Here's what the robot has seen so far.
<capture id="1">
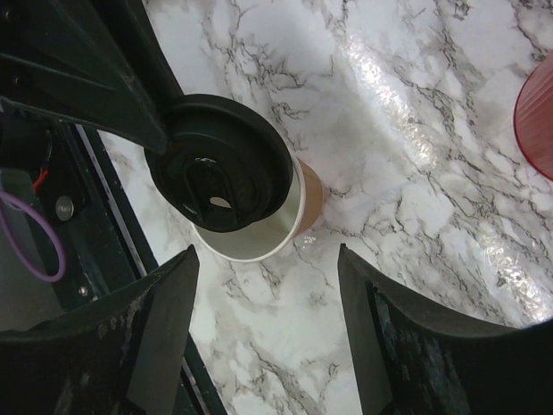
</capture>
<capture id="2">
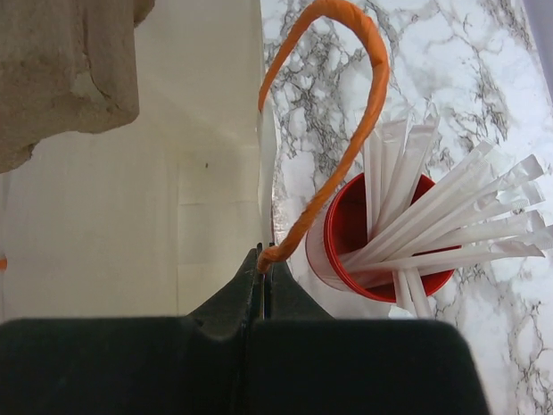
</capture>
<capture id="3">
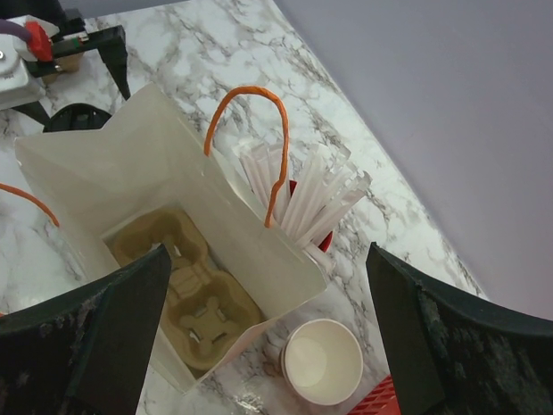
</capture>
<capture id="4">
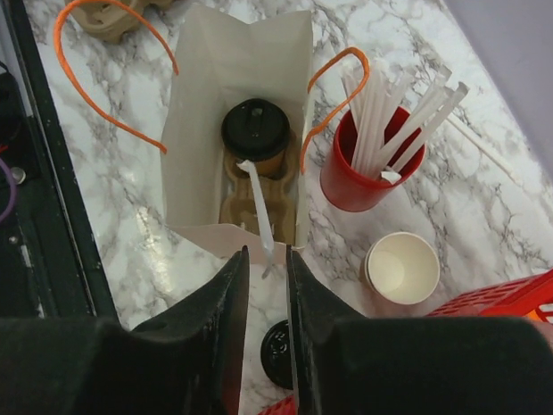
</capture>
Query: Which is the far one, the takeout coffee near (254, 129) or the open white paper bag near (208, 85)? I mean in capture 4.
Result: For the takeout coffee near (254, 129) versus the open white paper bag near (208, 85), the deeper object is the takeout coffee.
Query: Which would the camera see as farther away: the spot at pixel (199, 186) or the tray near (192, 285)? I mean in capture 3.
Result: Of the spot at pixel (199, 186) and the tray near (192, 285), the one farther from the camera is the tray near (192, 285).
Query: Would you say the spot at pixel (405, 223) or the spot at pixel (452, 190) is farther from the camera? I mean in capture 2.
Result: From the camera's viewpoint, the farther of the spot at pixel (405, 223) and the spot at pixel (452, 190) is the spot at pixel (405, 223).
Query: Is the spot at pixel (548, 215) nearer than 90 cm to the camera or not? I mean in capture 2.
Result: yes
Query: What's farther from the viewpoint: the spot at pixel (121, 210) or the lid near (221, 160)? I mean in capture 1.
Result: When the spot at pixel (121, 210) and the lid near (221, 160) are compared by camera distance, the farther is the spot at pixel (121, 210).
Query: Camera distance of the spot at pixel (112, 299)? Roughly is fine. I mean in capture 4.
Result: The estimated depth of the spot at pixel (112, 299) from the camera is 52 cm.
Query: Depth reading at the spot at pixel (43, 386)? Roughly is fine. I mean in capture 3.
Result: The spot at pixel (43, 386) sits 7 cm from the camera.
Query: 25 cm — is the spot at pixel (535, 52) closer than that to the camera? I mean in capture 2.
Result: no
